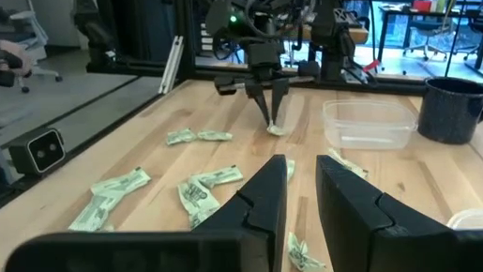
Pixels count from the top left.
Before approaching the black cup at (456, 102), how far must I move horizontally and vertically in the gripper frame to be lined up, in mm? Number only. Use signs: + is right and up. [261, -84]
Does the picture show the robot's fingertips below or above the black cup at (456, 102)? below
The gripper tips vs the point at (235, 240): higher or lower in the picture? higher
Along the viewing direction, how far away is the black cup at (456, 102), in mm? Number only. 464
